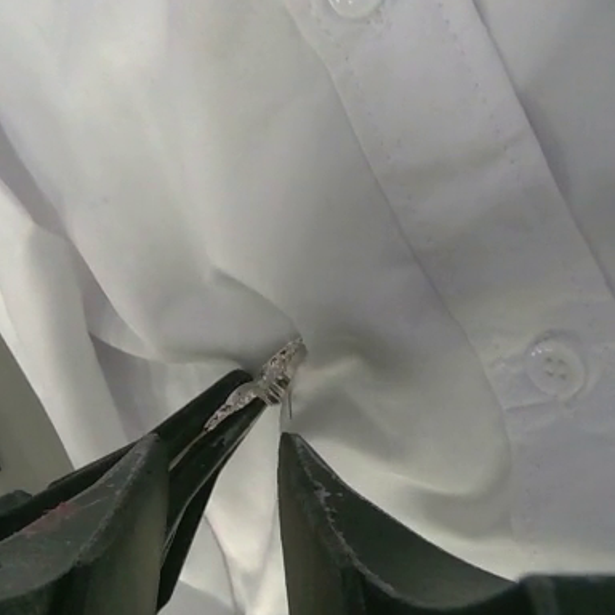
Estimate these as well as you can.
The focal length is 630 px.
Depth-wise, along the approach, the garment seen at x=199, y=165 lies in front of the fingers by 6 centimetres.
